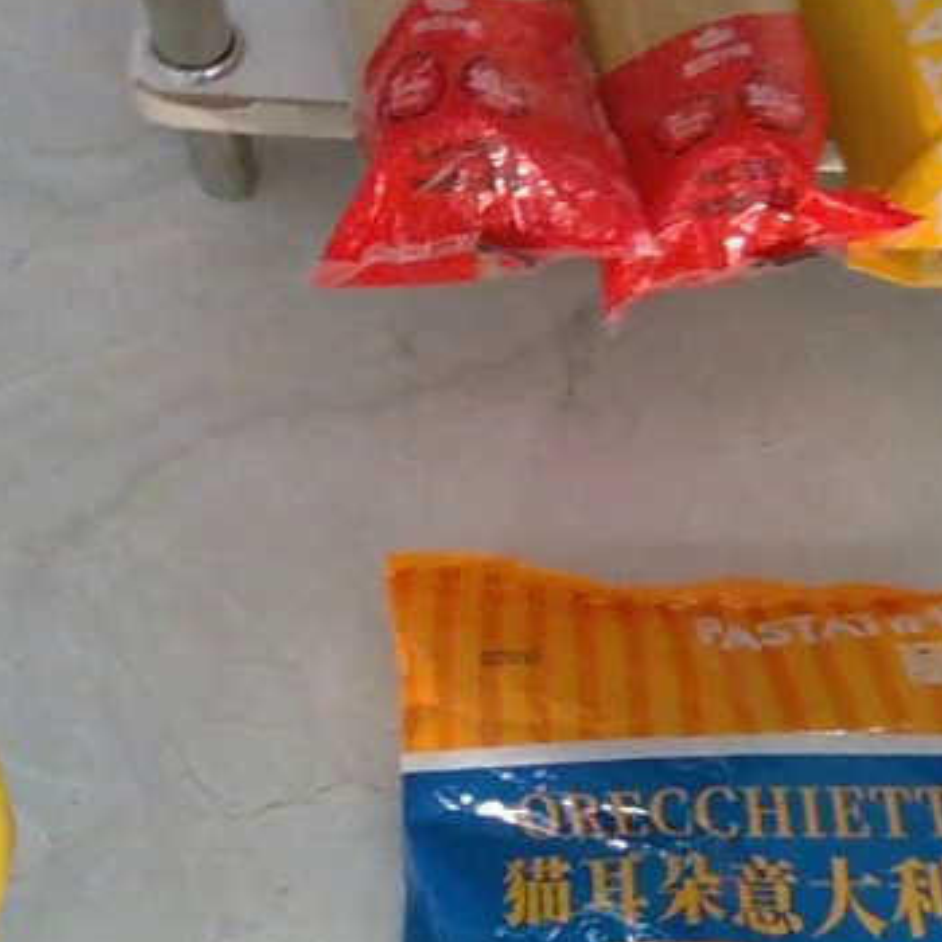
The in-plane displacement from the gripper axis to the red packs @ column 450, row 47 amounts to 1.0 centimetres to the left and 3.5 centimetres up.
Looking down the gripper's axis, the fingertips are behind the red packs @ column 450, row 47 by 21.2 centimetres.
